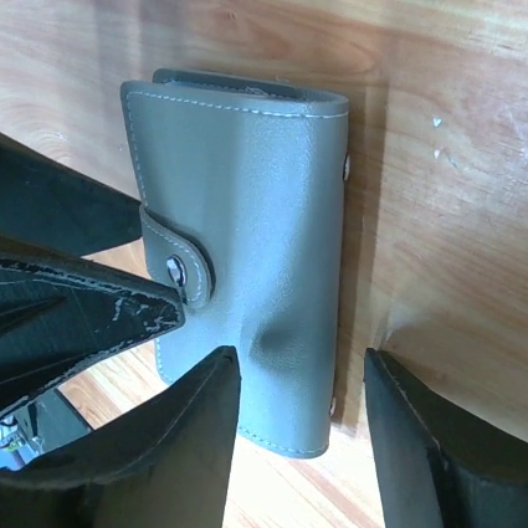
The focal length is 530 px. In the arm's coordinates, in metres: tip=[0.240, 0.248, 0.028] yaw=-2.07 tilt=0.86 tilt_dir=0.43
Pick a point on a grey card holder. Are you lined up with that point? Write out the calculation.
Grey card holder: at (235, 139)
Where the gripper would land if lowered straight down: (287, 359)
Error right in the image ~ -0.011 m
Error up in the image ~ 0.059 m
Image right, in the arm's axes = (cos(yaw), sin(yaw)) = (cos(-2.07), sin(-2.07)) = (-0.479, -0.878)
Image up, in the arm's axes = (-sin(yaw), cos(yaw)) = (0.878, -0.479)
Move = error right * image right + error up * image up = -0.011 * (-0.479, -0.878) + 0.059 * (0.878, -0.479) = (0.057, -0.019) m
Goal = tip + move = (0.240, 0.248) + (0.057, -0.019) = (0.297, 0.229) m
Length of the move = sqrt(0.057**2 + (-0.019)**2) = 0.060 m
Lined up (within 0.02 m)? 0.060 >= 0.02, so no
